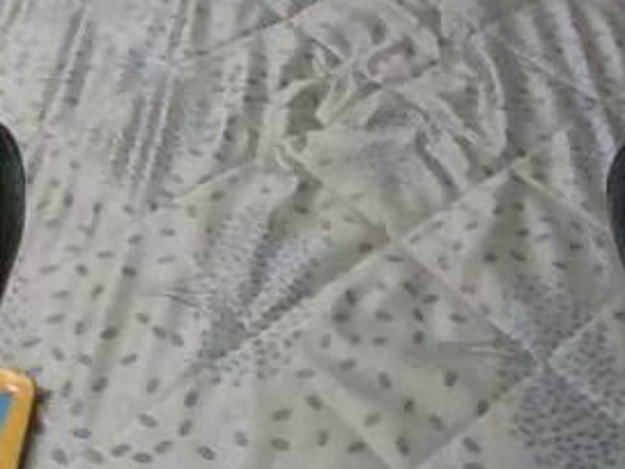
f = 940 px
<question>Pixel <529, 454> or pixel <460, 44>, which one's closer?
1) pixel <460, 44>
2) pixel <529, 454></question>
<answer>2</answer>
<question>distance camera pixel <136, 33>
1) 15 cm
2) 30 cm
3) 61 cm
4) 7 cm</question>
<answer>3</answer>
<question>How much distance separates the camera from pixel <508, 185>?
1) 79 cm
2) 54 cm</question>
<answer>2</answer>
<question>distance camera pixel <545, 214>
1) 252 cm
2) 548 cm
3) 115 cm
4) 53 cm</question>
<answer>4</answer>
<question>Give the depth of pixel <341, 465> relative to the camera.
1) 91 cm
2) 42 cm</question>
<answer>2</answer>
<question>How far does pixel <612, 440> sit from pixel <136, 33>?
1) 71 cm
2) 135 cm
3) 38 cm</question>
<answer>3</answer>
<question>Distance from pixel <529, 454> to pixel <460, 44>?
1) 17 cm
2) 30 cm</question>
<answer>2</answer>
